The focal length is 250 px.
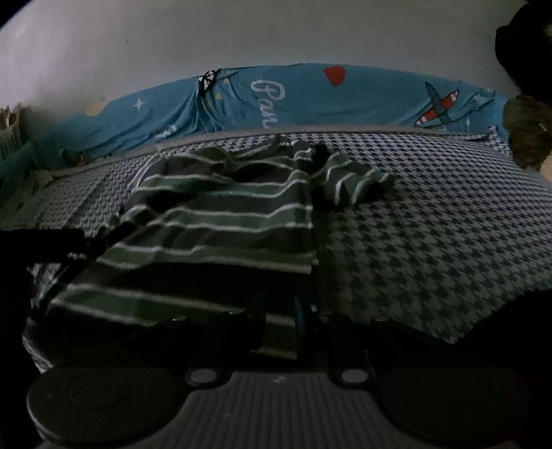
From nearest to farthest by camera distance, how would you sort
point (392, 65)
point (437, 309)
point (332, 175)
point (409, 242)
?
point (437, 309) < point (409, 242) < point (332, 175) < point (392, 65)

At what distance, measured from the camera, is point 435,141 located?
0.524 m

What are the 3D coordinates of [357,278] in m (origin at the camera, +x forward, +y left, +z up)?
(0.254, -0.081, -0.040)

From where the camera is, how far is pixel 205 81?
0.541 meters

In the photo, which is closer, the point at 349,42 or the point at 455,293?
the point at 455,293

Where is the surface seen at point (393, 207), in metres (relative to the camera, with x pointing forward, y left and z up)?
(0.340, -0.163, 0.044)

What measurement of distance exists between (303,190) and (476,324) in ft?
0.890

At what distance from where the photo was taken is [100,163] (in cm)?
58.8

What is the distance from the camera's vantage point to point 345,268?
265mm

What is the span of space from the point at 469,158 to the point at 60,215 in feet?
3.092

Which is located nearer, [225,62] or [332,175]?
[332,175]

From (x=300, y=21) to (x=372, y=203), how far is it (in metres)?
0.554

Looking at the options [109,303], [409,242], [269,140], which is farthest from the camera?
[269,140]

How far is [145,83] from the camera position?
582 millimetres

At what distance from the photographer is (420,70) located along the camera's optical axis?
1.814 feet

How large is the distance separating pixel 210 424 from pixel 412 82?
30.25 inches

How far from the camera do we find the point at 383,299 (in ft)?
0.760

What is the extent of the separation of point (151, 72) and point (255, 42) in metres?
0.309

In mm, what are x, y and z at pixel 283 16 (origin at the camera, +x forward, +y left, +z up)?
(496, -14, 589)

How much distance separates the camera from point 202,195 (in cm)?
38.8

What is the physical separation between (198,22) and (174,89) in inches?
8.43

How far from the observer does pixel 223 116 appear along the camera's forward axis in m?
0.578

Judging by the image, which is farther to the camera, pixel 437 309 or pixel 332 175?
pixel 332 175
